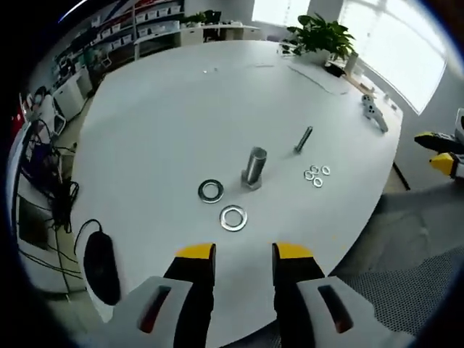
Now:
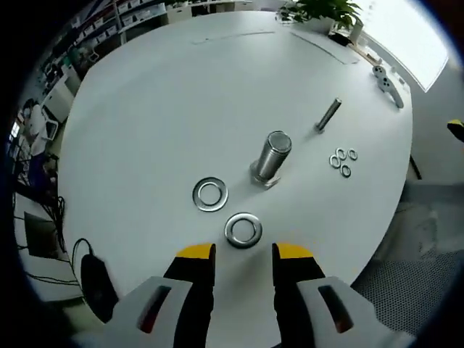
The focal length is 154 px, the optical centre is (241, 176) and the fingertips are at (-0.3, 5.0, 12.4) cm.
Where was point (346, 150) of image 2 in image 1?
[320, 167]
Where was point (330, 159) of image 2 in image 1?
[304, 173]
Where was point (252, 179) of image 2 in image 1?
[242, 183]
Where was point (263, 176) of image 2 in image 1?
[250, 180]
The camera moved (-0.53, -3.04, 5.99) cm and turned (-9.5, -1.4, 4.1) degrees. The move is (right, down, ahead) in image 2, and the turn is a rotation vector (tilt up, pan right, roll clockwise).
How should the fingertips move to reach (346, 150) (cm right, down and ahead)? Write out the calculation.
In image 1: (320, 167)
Lens distortion: too large to triangulate
Depth ≈ 18.4 cm
Right of the camera ≈ 15.4 cm
Down from the camera ≈ -3.8 cm
Offset = (right, down, depth) - fingertips = (15.4, -3.8, 18.4) - (-0.3, 5.0, 12.4) = (15.7, -8.8, 6.0) cm
If I closed now, would that point be between the fingertips? no
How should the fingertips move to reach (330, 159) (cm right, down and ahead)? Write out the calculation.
In image 1: (304, 173)
Lens distortion: too large to triangulate
Depth ≈ 17.6 cm
Right of the camera ≈ 11.6 cm
Down from the camera ≈ -2.1 cm
Offset = (right, down, depth) - fingertips = (11.6, -2.1, 17.6) - (-0.3, 5.0, 12.4) = (11.9, -7.1, 5.2) cm
If I closed now, would that point be between the fingertips? no
